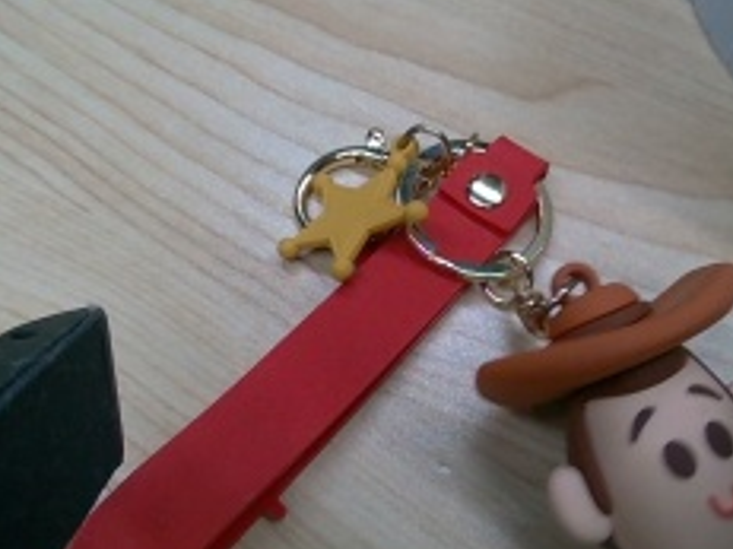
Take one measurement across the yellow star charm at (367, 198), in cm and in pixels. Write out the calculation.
True size ≈ 3.0 cm
Edges: (290, 259), (415, 161)
Apparent size = √((415 − 290)² + (259 − 161)²) = 159 px
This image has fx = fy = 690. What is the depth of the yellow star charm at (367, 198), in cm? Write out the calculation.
Depth = focal length × true size / apparent size = 690 × 3.0 / 159 = 13.0 cm
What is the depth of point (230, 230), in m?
0.138
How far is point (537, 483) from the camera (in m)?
0.113
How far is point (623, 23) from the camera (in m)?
0.157
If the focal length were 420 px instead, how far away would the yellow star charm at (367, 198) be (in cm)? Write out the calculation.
Depth = focal length × true size / apparent size = 420 × 3.0 / 159 = 7.9 cm
